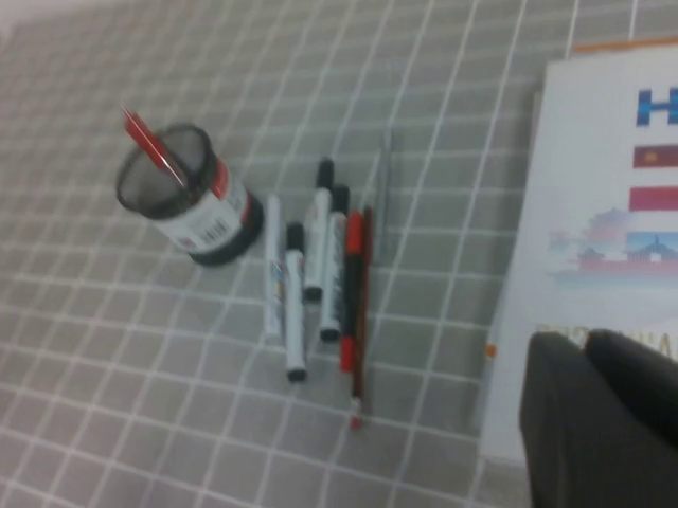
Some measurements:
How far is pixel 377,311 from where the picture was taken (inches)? About 18.6 inches from the camera.
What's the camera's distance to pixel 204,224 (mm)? 524 millimetres from the camera.
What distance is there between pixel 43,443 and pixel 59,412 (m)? Approximately 0.028 metres.
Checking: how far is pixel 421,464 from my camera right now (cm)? Looks like 39.9 centimetres.
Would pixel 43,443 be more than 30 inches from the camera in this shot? Nope
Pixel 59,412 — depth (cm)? Close to 55.2 centimetres.
